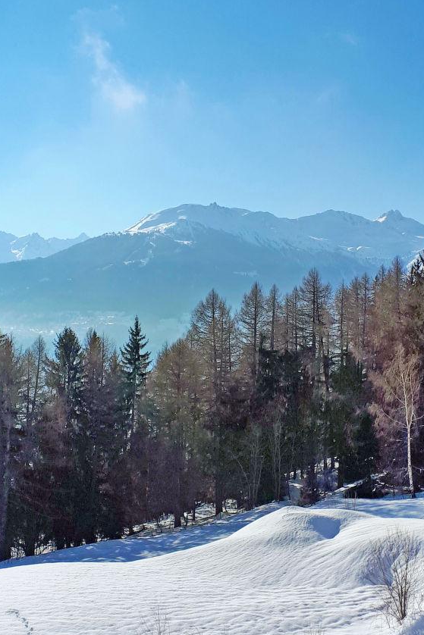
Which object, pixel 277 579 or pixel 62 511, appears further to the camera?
pixel 62 511

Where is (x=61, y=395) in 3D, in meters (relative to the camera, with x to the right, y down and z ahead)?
(-10.10, 5.40, 39.38)

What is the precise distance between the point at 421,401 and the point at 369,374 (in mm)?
4088

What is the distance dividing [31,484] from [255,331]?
20148 millimetres

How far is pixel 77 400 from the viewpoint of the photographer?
1608 inches

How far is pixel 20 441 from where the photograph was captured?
34.8 metres

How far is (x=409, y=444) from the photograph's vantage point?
96.5ft

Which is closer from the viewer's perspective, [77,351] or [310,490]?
[310,490]

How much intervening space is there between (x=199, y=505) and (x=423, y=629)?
32624 millimetres

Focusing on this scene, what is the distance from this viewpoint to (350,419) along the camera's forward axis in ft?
127

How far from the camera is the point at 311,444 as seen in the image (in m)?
39.8

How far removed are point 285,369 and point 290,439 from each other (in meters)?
5.72

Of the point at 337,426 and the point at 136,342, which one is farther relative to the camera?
the point at 136,342

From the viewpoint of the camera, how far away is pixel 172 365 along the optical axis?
4359 centimetres

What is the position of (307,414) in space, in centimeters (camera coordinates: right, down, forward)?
(697, 710, 4136)

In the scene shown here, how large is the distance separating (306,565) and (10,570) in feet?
38.0

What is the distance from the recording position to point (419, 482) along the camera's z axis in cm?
3295

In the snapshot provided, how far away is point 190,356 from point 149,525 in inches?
491

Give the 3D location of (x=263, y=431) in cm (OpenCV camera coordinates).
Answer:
(354, 782, 3879)

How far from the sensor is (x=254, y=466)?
37.7 m

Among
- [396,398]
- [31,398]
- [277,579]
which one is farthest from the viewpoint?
[31,398]

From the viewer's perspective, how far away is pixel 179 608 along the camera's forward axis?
15.9 metres

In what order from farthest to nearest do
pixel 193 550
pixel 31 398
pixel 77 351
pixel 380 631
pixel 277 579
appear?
pixel 77 351 > pixel 31 398 > pixel 193 550 > pixel 277 579 > pixel 380 631
